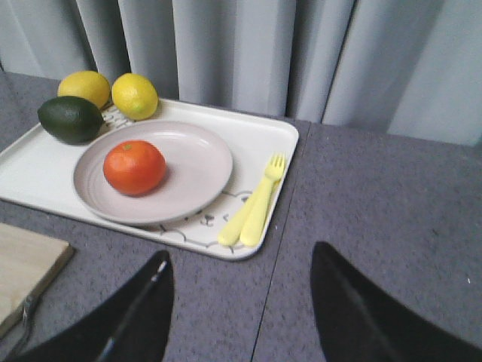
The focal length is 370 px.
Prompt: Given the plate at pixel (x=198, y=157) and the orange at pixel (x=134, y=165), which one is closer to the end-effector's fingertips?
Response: the orange

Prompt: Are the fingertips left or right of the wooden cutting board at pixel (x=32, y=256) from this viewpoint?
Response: right

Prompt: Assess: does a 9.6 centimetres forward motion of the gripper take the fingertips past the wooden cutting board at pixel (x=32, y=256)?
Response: nope

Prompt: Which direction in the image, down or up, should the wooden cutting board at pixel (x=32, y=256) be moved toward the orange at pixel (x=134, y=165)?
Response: up

